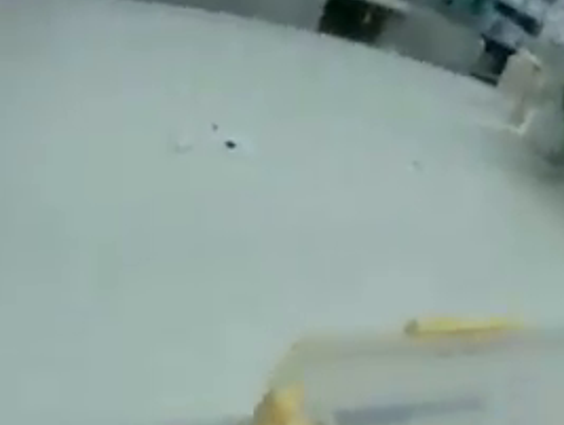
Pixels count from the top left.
Question: Now find how far the surface at (301,5) is from the surface at (125,421).
Answer: 95.2 cm

Question: Now find how far the surface at (60,70) is from the surface at (524,231).
Answer: 55.7 cm

Question: Now find how far the surface at (406,132) is from the surface at (205,22).
Answer: 47.2 cm

Question: Can you tell how far the surface at (301,5) is from the camera?
Answer: 94.1 cm

Question: From where this photo was taken, how far away is the surface at (60,70)?
Answer: 46.9 cm

Question: Say the depth of the surface at (125,421).
Answer: 17.6 cm

Question: Need to know the nearer one: the surface at (524,231) or the surface at (205,22).
Answer: the surface at (524,231)

Question: How far is the surface at (136,144) from where the picture was taken?
Answer: 36.9 cm

